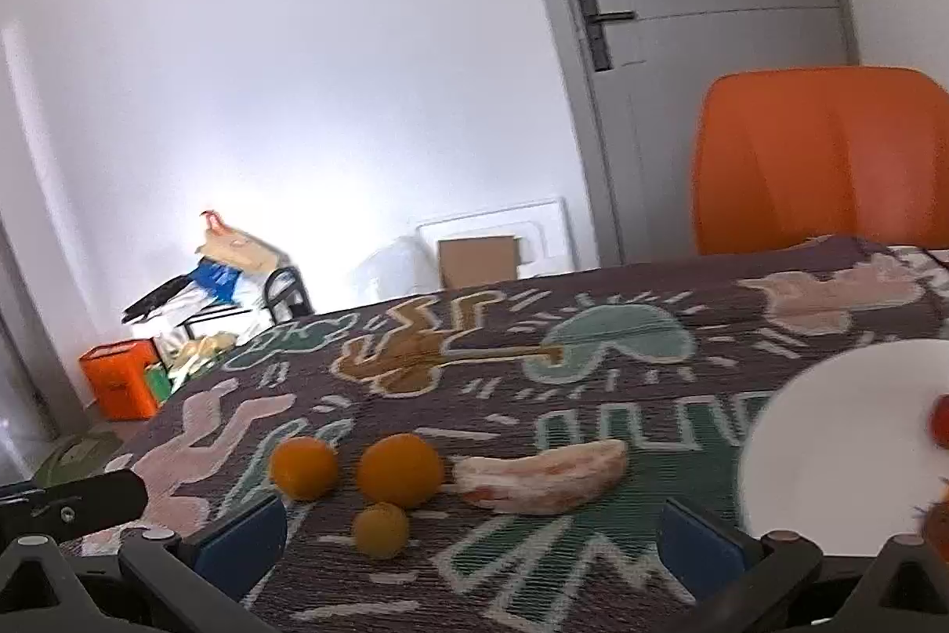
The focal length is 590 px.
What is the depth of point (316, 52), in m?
1.584
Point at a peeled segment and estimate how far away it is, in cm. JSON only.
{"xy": [561, 479], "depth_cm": 25.8}
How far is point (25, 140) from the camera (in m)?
1.940
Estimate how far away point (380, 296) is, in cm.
169.5
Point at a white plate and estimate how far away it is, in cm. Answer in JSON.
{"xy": [840, 465], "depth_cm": 21.3}
